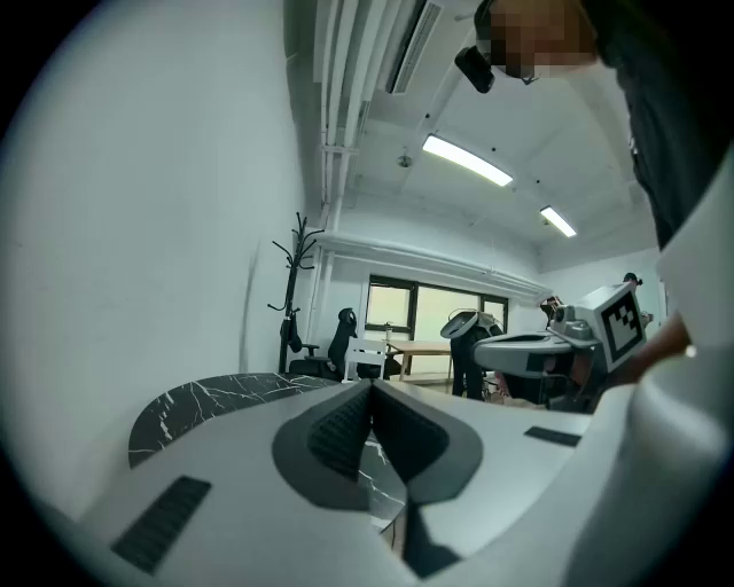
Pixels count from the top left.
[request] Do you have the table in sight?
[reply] Yes
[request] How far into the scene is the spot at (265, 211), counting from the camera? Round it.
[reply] About 1.2 metres.
